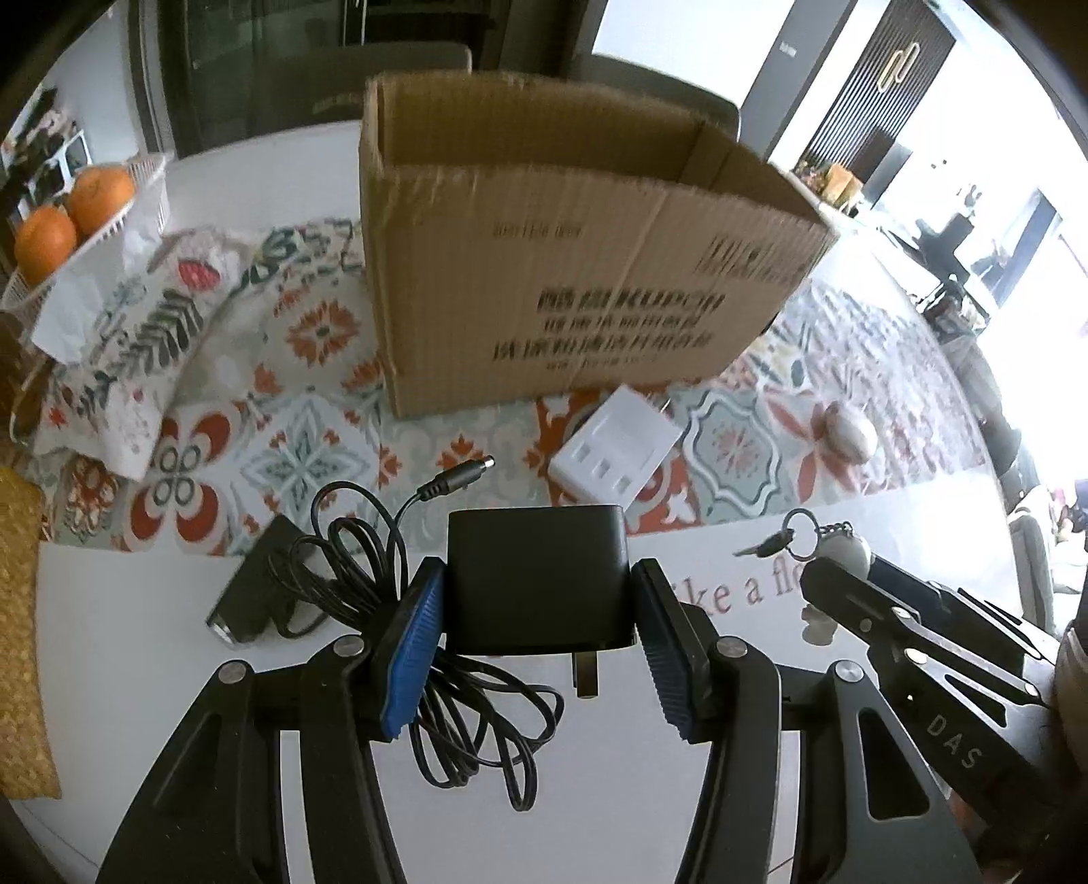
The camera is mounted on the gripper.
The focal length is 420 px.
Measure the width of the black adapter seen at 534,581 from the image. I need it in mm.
Approx. 50 mm.
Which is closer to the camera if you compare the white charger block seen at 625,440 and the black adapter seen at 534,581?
The black adapter.
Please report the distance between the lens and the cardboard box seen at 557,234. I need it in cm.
Approx. 13.4 cm.
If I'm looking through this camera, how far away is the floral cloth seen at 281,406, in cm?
Approx. 21.6 cm.
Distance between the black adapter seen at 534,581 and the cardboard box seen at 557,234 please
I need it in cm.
Approx. 11.6 cm.
